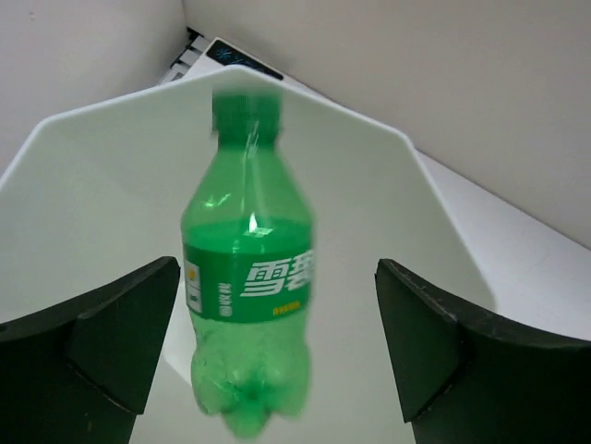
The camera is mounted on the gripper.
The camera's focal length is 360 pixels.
The distance between the lens and the point at x=16, y=124 is 13 in.
The point at x=461, y=27 appears at a camera distance of 14 in.
Seen from the camera, the point at x=171, y=270 lies at a depth of 6 in.
In this image, the depth of the point at x=491, y=127 is roughly 17 in.
